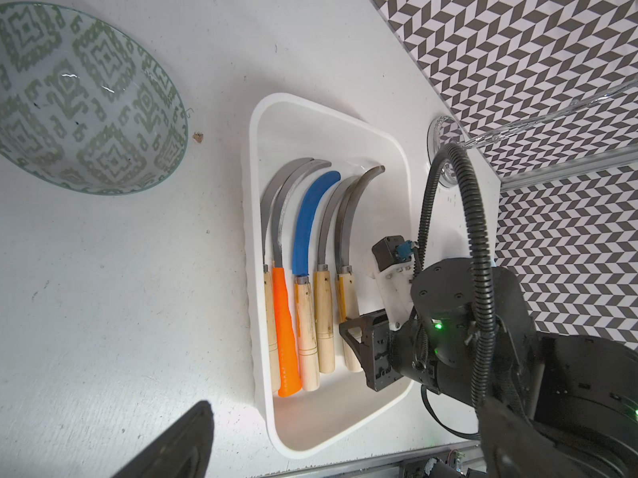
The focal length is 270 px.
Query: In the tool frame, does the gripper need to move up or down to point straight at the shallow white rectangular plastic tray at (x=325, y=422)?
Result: down
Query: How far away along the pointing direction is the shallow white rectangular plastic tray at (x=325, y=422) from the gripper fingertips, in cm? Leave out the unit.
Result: 13.6
